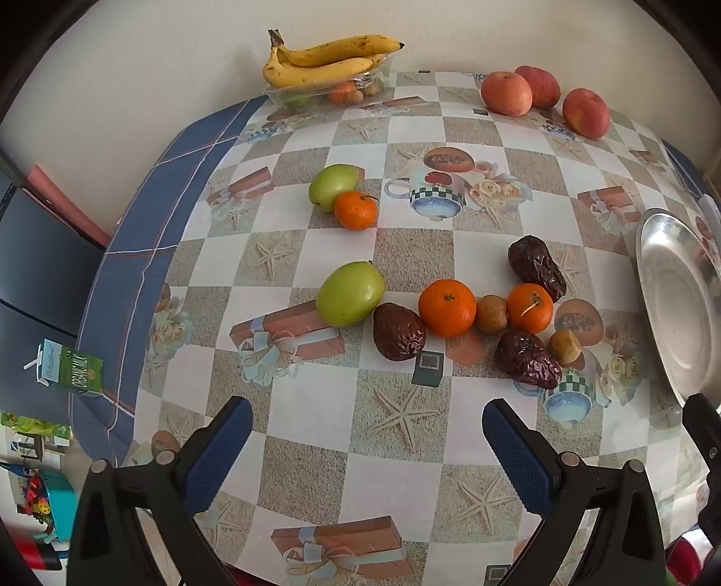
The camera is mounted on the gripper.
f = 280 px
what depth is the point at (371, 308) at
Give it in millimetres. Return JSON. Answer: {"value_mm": 184}
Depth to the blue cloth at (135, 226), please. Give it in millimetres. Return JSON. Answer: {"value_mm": 328}
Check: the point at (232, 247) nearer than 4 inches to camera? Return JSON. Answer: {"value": false}
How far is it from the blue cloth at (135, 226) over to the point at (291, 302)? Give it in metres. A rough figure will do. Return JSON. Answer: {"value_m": 0.37}
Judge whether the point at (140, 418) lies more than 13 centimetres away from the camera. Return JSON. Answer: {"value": true}
